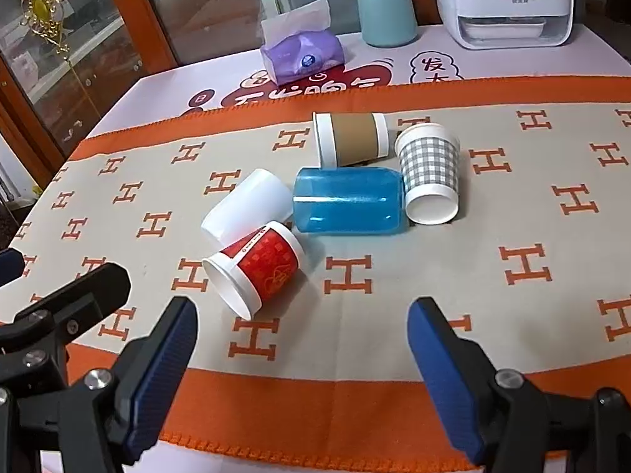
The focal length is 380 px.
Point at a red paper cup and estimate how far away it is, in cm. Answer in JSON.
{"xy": [258, 269], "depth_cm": 32.4}
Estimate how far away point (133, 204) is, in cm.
53.0
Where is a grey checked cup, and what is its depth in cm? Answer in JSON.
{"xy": [429, 172], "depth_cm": 34.8}
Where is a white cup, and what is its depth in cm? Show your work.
Pixel: (248, 204)
Edge pixels: (214, 247), (282, 182)
Apparent size = sqrt((282 - 214)**2 + (247 - 182)**2) = 94 px
True size ~ 9.8 cm
Distance = focal length * true size / apparent size = 380 * 9.8 / 94 = 39.6 cm
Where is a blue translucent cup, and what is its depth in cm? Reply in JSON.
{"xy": [348, 200], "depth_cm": 36.2}
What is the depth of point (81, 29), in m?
0.924
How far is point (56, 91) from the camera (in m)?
1.211
